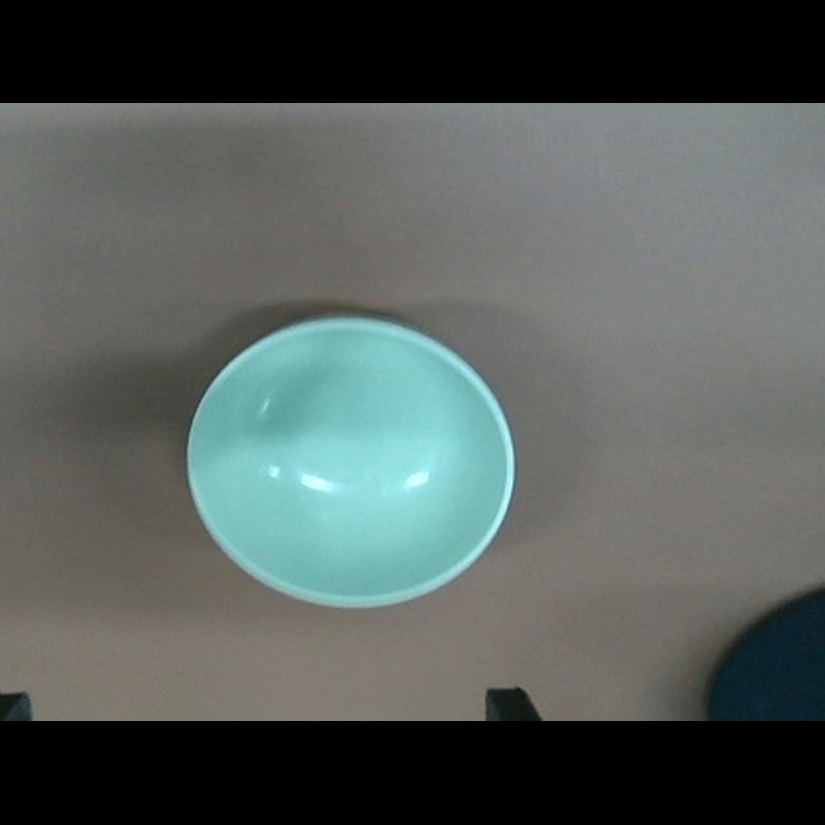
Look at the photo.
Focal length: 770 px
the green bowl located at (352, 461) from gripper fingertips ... 8.4 inches
